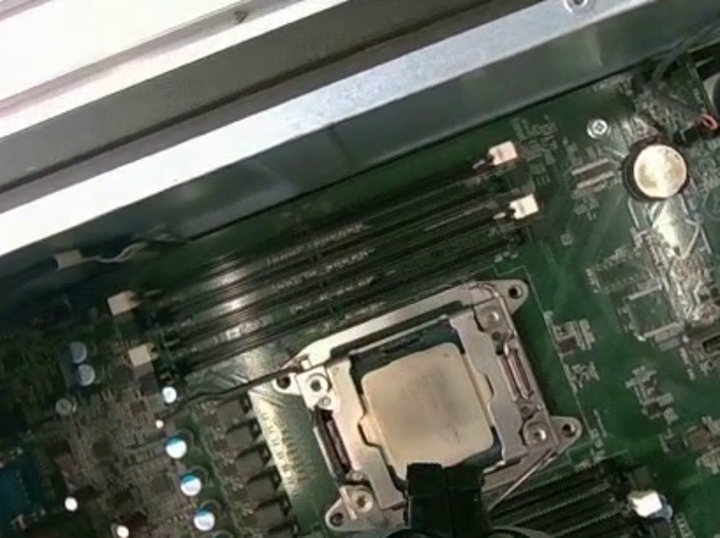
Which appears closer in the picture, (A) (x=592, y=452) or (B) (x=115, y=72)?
(A) (x=592, y=452)

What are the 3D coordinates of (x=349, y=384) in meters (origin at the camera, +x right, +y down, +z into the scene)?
(-0.004, 0.042, 0.260)

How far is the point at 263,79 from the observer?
0.379 feet

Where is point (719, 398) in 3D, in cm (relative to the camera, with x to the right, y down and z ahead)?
(13.6, 4.9, 25.9)

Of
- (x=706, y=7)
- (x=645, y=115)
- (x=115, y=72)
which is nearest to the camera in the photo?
(x=706, y=7)

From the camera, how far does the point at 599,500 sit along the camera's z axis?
0.26 meters

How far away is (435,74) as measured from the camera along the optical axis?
116 mm

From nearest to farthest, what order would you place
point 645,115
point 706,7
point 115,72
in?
point 706,7 → point 645,115 → point 115,72

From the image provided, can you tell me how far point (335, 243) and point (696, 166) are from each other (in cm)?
14.0

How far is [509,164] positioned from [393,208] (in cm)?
4.6

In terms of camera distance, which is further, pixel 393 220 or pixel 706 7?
pixel 393 220

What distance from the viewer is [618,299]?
0.854 feet

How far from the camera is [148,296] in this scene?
0.26 m

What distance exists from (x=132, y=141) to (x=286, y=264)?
5.88 inches

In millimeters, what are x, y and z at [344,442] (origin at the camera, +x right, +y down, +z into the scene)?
(-5, 63, 262)

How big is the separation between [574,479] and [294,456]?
0.346ft

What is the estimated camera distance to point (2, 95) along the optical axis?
0.976 ft

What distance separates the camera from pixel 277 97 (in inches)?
4.61

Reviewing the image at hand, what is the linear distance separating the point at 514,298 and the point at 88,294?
163mm

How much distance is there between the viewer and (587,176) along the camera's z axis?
25.9 centimetres

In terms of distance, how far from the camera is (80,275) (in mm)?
261

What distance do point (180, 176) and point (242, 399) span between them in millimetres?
164

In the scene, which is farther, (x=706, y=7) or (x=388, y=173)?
(x=388, y=173)
